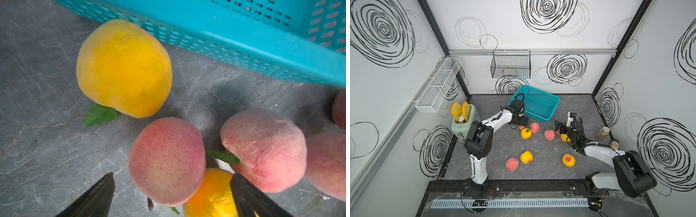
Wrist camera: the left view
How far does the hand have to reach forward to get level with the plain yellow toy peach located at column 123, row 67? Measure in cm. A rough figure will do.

2 centimeters

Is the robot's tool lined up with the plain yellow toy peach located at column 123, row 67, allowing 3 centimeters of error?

no

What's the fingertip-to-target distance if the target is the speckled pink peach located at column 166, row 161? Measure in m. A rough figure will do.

0.02 meters

